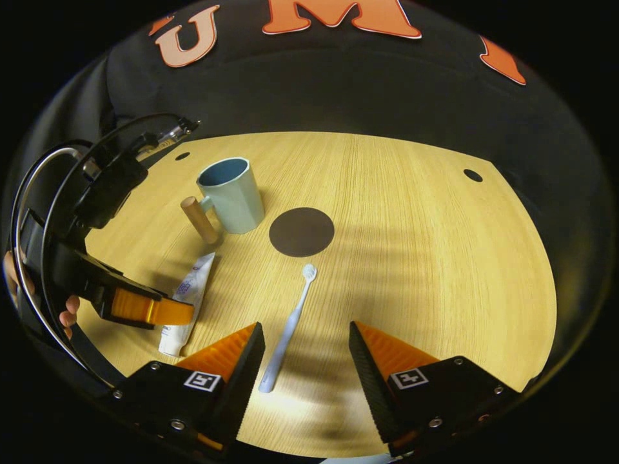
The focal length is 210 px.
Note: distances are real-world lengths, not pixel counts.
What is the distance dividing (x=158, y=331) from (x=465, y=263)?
43.3cm

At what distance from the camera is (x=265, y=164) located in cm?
41.2

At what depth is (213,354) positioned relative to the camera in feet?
0.294

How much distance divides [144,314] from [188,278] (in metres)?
0.119

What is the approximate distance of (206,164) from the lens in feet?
1.499

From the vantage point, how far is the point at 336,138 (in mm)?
478

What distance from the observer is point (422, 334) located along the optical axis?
0.573 ft

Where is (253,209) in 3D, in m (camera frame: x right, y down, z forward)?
(-0.076, -0.036, 0.275)

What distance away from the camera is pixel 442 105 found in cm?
32.2

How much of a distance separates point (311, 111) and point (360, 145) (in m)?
0.171

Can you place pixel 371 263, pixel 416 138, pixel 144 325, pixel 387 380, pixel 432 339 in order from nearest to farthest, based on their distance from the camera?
1. pixel 387 380
2. pixel 144 325
3. pixel 432 339
4. pixel 371 263
5. pixel 416 138

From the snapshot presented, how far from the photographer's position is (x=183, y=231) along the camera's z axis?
12.06 inches

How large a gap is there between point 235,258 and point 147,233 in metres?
0.225

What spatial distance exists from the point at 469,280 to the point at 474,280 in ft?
0.033

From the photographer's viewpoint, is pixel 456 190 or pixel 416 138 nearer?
pixel 456 190

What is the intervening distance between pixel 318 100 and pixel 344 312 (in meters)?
0.523

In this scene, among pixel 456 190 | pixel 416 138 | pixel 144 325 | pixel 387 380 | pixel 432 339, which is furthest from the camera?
pixel 416 138

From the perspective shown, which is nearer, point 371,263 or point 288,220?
point 371,263

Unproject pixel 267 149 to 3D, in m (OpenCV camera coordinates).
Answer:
(-0.101, -0.231, 0.465)

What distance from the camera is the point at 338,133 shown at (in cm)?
49.6

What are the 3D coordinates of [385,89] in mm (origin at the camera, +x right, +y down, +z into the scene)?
(178, -373, 346)

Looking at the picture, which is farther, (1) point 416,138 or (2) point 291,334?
(1) point 416,138

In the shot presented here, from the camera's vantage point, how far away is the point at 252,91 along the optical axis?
1.397 feet
